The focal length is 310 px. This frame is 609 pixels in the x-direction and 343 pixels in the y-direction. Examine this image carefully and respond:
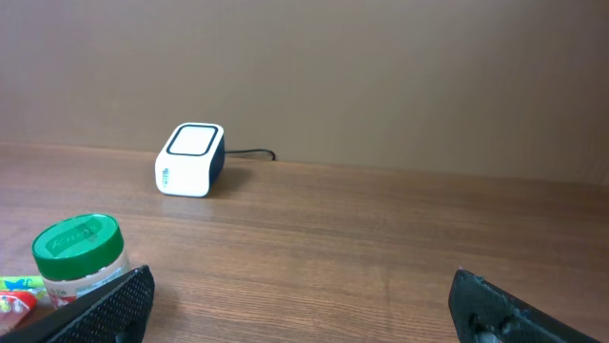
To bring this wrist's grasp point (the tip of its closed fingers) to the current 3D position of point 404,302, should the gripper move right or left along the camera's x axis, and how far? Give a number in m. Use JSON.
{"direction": "right", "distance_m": 0.109}

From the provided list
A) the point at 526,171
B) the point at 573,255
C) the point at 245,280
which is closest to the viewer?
the point at 245,280

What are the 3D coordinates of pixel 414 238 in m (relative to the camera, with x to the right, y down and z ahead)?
(0.155, 0.094, 0.423)

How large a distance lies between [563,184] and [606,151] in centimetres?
8.9

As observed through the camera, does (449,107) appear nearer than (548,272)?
No

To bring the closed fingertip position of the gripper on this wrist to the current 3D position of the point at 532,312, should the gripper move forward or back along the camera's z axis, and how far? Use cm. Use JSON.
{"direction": "back", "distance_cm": 2.8}

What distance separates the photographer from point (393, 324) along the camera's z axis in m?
0.30

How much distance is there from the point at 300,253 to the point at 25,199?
0.44 meters

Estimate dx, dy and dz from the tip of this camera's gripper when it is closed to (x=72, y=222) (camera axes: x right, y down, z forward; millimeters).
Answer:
(-214, 14, 191)

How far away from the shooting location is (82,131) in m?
0.66

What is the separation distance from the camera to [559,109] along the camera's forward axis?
1.792ft

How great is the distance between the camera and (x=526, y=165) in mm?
597

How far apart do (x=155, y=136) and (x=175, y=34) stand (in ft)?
0.70

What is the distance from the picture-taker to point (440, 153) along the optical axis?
1.987 feet

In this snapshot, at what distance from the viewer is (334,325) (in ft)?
0.97

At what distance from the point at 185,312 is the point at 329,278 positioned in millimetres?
155

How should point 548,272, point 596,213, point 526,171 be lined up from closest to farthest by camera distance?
1. point 548,272
2. point 596,213
3. point 526,171

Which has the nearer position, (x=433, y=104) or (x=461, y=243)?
(x=461, y=243)

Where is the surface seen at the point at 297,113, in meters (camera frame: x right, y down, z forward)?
(-0.008, -0.109, 0.600)

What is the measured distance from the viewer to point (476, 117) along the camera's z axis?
1.863 feet

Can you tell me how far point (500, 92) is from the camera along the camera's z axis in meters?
0.55

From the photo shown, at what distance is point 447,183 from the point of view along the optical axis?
1.897 ft

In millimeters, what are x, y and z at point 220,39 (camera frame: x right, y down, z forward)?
(-147, -236, 555)

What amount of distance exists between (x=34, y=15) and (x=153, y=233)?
0.50 m

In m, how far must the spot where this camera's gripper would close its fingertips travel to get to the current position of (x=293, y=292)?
0.25

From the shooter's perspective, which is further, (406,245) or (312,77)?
(312,77)

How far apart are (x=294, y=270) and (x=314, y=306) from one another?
5.5 cm
